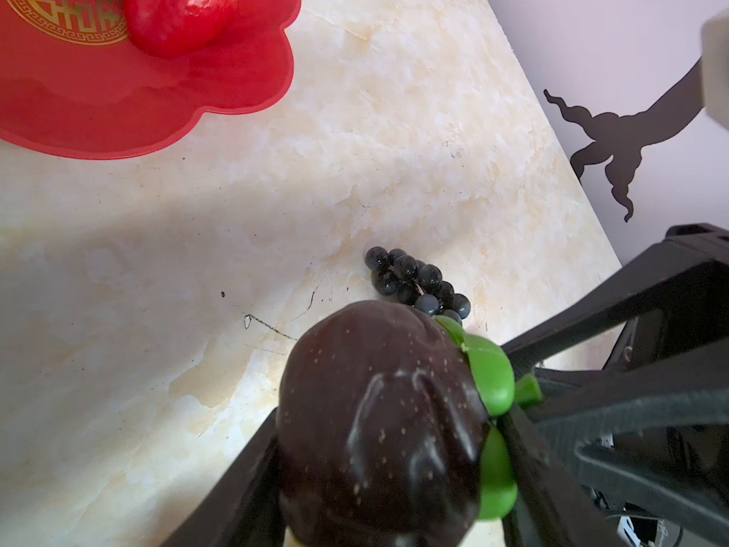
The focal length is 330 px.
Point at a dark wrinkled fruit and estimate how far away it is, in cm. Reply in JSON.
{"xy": [383, 422], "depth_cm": 6.9}
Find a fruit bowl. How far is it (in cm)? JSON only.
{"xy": [25, 55], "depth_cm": 17.7}
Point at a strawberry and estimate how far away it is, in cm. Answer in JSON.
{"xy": [179, 2], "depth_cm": 19.9}
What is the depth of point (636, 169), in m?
0.53
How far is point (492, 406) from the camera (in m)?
0.08
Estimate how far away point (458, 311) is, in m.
0.24
